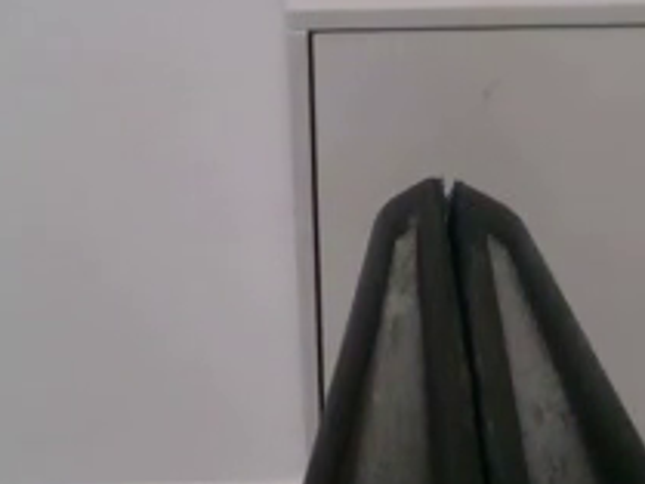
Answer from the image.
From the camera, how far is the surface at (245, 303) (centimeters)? Measured from the camera, the surface at (245, 303) is 87.3 centimeters away.
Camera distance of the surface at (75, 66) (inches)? Looking through the camera, the surface at (75, 66) is about 28.7 inches away.
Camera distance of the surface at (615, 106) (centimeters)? From where the picture was taken, the surface at (615, 106) is about 45.6 centimeters away.
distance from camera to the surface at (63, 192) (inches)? In camera coordinates, the surface at (63, 192) has a depth of 31.2 inches.
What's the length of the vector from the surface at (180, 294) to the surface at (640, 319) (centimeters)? In the real scene, the surface at (180, 294) and the surface at (640, 319) are separated by 43.3 centimeters, point to point.
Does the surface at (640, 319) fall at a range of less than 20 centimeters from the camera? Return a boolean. false
